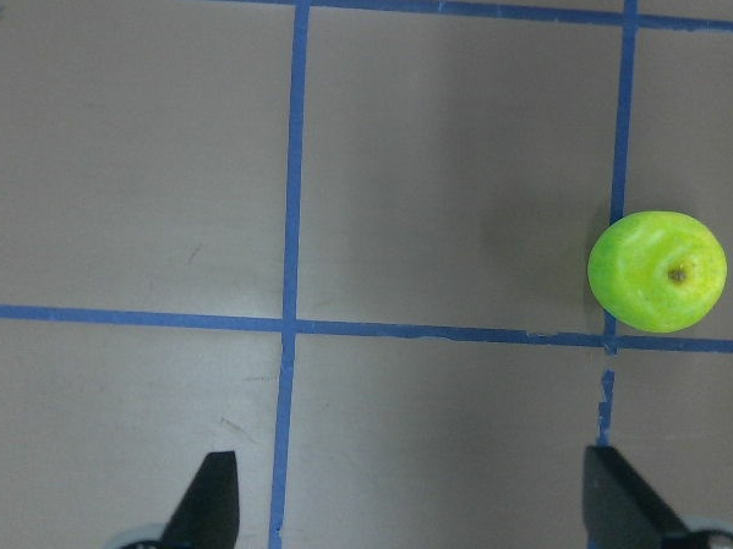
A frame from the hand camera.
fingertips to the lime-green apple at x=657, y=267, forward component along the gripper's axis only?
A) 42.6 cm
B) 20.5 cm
B

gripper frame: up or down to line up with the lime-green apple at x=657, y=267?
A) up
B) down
A

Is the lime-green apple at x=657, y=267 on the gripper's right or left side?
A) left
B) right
B

